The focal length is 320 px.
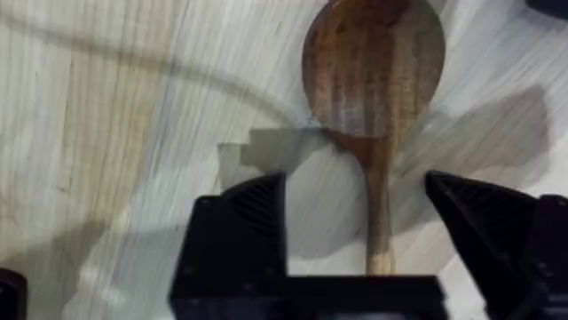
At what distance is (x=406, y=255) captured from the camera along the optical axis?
226 mm

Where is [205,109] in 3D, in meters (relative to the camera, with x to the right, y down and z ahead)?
(-0.042, -0.030, 0.180)

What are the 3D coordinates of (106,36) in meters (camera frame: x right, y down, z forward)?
(-0.088, -0.064, 0.162)

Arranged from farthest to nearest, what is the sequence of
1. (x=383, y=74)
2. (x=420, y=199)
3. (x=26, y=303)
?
(x=26, y=303)
(x=420, y=199)
(x=383, y=74)

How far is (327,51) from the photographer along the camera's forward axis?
18.0 cm

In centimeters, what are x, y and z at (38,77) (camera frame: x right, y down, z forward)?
(-13.0, -4.6, 17.2)

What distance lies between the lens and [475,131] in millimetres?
183

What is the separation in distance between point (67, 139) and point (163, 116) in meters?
0.060

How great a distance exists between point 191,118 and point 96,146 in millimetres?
61

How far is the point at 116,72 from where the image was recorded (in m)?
0.171

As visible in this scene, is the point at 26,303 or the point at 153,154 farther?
the point at 26,303

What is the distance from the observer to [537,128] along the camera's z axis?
0.182 m

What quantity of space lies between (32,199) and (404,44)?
0.241 metres

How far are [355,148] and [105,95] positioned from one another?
0.147 m

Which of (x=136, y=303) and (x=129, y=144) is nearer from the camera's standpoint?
(x=129, y=144)

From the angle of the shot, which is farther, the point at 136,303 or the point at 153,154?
the point at 136,303

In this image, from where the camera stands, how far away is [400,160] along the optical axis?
0.190 m

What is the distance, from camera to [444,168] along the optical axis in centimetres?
19.3

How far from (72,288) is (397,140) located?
26.1cm

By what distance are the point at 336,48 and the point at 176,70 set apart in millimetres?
88

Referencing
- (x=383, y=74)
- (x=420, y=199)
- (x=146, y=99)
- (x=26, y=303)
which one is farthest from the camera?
(x=26, y=303)

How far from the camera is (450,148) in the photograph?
18.7 cm

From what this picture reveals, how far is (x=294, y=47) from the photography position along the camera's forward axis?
0.541 ft
